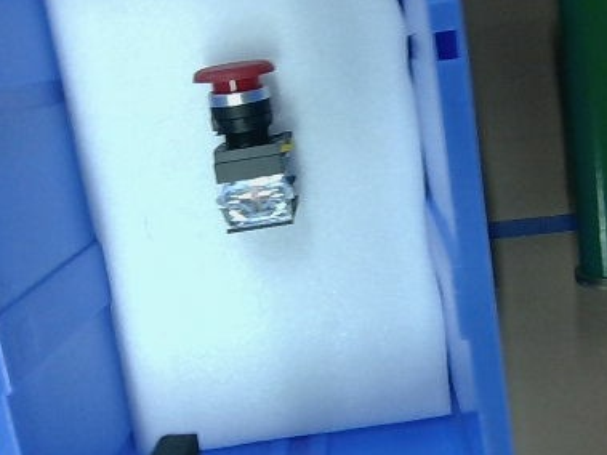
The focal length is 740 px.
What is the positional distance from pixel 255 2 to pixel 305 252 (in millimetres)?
126

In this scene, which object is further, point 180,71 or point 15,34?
point 180,71

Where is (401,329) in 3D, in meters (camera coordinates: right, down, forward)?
(0.051, 0.053, 0.387)

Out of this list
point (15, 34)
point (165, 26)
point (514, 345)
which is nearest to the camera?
point (15, 34)

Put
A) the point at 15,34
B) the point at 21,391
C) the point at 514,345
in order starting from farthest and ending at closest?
1. the point at 514,345
2. the point at 15,34
3. the point at 21,391

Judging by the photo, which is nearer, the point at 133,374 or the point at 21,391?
the point at 21,391

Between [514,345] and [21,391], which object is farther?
[514,345]

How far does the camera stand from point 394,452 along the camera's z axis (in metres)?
0.381

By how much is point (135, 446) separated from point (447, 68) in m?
0.272

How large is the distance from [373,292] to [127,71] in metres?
0.165

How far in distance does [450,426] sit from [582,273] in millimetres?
108

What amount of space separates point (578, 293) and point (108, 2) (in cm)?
29.3

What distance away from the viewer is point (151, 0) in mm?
360

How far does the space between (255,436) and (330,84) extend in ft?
0.626

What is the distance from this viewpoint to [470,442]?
13.15 inches

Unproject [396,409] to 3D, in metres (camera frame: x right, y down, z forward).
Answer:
(0.049, 0.096, 0.396)

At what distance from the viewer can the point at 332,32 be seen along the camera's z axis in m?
0.354

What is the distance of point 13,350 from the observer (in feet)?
1.001

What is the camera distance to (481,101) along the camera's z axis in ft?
1.264

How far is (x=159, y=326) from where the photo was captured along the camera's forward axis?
40.0cm

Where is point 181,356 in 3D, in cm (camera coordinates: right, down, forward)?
(-6.3, 6.7, 40.3)

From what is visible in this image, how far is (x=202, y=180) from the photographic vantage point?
379 millimetres

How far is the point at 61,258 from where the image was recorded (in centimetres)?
35.7
